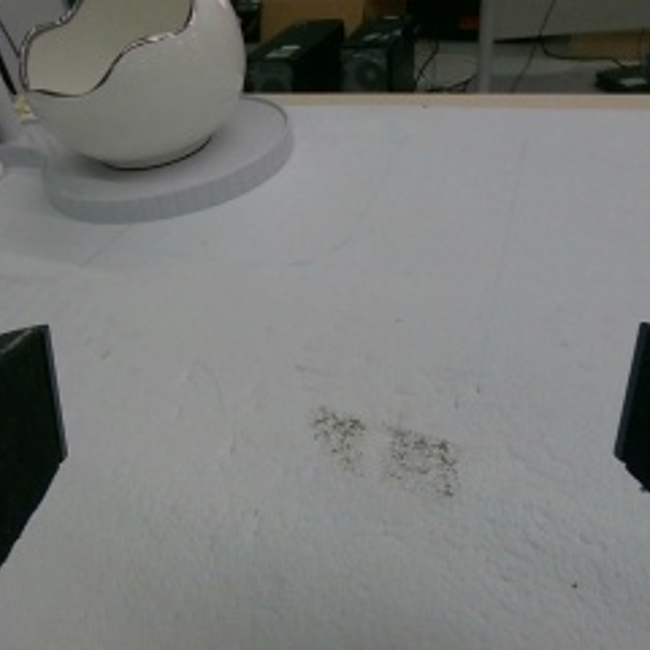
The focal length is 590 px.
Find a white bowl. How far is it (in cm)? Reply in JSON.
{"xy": [134, 63], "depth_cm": 29.9}
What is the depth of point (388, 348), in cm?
22.8
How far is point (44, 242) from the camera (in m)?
0.336
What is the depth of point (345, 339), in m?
0.235
